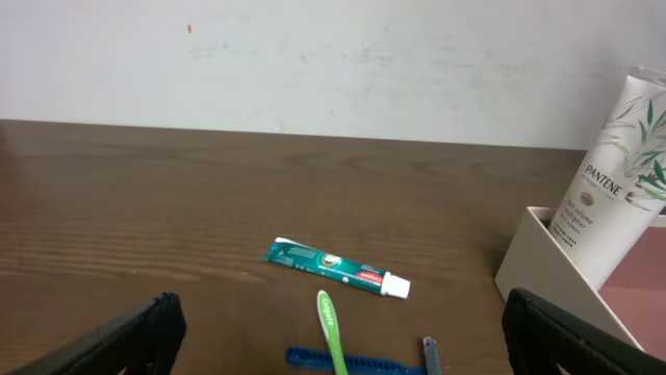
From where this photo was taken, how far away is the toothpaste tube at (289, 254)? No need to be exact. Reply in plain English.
Close to 334mm.
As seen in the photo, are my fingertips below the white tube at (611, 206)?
Yes.
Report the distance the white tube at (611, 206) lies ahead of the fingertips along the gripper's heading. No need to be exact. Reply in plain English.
Approximately 126mm.
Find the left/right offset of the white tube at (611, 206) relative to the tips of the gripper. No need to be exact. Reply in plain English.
186mm to the right, approximately.
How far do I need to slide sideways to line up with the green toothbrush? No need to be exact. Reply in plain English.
Estimate: 8mm to the left.
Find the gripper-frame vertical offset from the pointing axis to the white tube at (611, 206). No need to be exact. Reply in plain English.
In gripper coordinates, the vertical correction needed to align with the white tube at (611, 206) is 38mm down.
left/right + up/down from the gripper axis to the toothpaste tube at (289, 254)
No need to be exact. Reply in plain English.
It's 45mm to the left and 133mm down in the gripper's frame.
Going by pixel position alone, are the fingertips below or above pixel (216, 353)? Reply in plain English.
The fingertips appear above pixel (216, 353) in the image.
